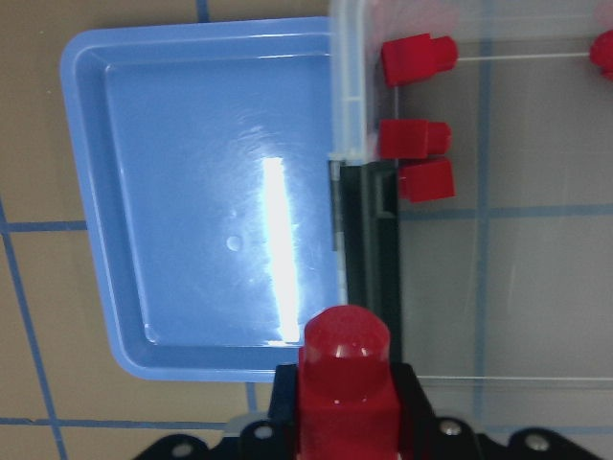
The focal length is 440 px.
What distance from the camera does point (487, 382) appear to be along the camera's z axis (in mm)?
455

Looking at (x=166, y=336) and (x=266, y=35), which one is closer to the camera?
(x=266, y=35)

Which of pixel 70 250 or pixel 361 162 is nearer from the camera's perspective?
pixel 361 162

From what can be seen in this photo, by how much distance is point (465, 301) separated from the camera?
43.3cm

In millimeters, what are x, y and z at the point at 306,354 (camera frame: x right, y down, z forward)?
(-1, 39, 141)

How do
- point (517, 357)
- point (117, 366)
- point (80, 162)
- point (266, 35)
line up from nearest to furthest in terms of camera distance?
point (266, 35)
point (80, 162)
point (517, 357)
point (117, 366)

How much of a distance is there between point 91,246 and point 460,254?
0.353 m

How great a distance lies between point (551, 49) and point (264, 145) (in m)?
0.257

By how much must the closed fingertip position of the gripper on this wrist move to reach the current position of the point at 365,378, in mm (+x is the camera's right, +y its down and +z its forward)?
(5, -13, -26)

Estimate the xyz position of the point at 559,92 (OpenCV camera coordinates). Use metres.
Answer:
(0.213, -0.118, 0.376)

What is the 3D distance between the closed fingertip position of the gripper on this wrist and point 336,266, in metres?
0.278

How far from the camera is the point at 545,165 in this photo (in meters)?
0.393

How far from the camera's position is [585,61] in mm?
368

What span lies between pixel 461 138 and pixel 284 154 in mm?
159

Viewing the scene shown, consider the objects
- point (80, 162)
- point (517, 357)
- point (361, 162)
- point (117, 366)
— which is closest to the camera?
point (361, 162)

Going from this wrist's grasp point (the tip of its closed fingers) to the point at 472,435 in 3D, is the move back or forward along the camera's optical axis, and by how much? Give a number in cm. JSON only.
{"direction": "back", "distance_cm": 5.0}

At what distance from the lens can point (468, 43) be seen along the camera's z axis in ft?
1.220

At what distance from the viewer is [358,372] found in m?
0.133

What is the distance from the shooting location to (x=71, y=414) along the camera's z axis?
51.7 centimetres

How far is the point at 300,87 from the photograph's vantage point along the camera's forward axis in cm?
39.6

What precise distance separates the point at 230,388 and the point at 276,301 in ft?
0.388

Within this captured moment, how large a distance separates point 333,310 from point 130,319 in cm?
36.9

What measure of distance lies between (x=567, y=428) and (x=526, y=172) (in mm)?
277

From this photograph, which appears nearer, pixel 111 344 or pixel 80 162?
pixel 80 162

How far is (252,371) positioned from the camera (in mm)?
450

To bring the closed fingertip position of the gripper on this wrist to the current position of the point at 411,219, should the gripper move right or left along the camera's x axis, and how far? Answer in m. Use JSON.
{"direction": "right", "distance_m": 0.083}

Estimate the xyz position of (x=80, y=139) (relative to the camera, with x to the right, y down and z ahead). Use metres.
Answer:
(-0.206, -0.083, 0.400)
